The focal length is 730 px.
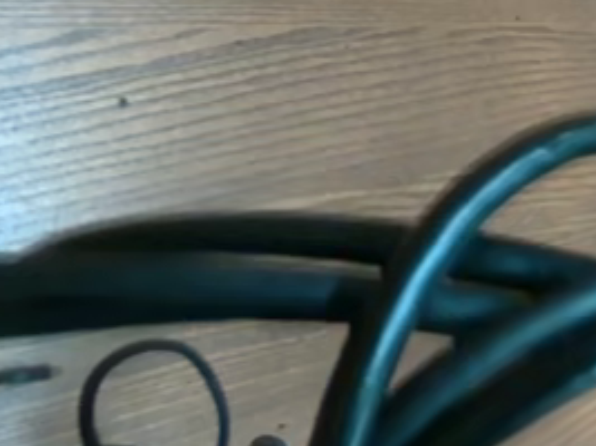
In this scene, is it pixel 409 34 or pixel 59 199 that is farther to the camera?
pixel 409 34

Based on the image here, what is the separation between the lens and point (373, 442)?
0.073 metres

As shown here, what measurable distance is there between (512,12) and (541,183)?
0.157 metres

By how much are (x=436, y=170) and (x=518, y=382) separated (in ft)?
1.690

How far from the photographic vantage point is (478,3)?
0.622m

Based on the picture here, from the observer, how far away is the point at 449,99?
1.932 feet

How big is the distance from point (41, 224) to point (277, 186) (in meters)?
0.156

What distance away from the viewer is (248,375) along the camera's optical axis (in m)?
0.466

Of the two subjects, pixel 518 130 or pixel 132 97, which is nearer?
pixel 132 97

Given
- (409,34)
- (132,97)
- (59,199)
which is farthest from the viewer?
(409,34)

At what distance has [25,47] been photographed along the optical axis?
412mm

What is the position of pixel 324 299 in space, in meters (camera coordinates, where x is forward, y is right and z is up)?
(0.074, 0.003, -0.008)

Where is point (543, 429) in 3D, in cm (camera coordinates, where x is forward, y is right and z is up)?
(61.0, 21.0, -17.6)

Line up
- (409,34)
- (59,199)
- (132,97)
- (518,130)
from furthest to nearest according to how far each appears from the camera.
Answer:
(518,130) > (409,34) > (132,97) > (59,199)

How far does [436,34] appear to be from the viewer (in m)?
0.589

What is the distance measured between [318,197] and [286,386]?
13.1 cm

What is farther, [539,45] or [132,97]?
[539,45]

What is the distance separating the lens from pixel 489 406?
69 mm

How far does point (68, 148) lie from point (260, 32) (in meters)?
0.157

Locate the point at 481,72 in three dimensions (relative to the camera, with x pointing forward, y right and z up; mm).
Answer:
(612, 157, 129)

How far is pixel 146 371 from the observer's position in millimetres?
430

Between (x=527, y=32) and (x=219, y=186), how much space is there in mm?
354

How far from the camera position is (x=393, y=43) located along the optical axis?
0.563 meters
